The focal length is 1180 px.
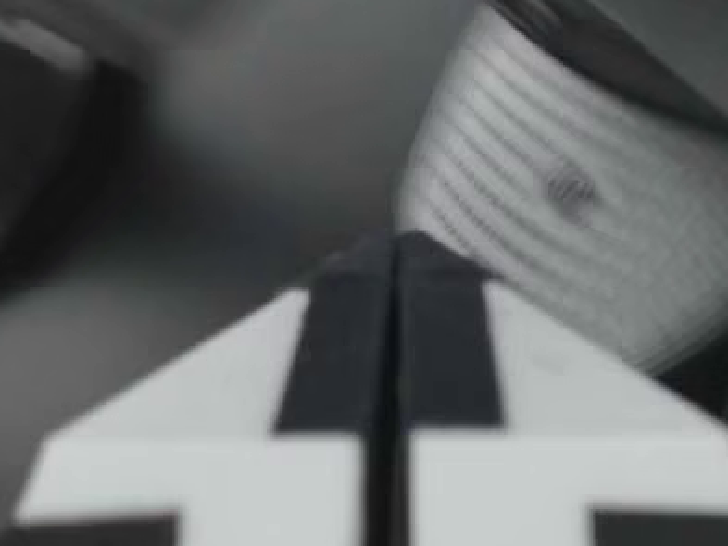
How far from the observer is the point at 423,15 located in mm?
548

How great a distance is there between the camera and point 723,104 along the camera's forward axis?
0.326m

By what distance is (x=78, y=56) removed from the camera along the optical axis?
2.357 ft

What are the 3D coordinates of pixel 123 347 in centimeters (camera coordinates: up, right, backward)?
(-3.7, -12.1, -59.7)

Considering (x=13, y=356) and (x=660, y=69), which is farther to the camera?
(x=13, y=356)

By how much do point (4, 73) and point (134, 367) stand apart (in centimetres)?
21.4

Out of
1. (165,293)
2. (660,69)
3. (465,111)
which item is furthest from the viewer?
(165,293)

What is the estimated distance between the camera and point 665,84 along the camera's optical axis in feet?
1.131

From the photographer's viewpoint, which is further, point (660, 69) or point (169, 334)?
point (169, 334)

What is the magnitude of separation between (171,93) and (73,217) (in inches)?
3.70

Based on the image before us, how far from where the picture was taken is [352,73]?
565mm

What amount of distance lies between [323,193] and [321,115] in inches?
1.89

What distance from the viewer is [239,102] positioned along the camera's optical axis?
24.61 inches

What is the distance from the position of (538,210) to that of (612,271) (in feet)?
0.138

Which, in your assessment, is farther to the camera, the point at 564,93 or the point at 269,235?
the point at 269,235

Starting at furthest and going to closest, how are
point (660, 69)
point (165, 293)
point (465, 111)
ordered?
point (165, 293) > point (465, 111) > point (660, 69)

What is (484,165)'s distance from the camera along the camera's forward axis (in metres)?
0.433

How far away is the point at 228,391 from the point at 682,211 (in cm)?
30.4

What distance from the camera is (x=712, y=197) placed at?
359 mm

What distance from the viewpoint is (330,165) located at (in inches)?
21.46

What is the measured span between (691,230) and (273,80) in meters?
0.305

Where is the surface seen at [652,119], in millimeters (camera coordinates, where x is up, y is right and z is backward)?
(50, 95, -386)

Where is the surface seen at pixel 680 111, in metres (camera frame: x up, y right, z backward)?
(0.050, 0.099, -0.367)
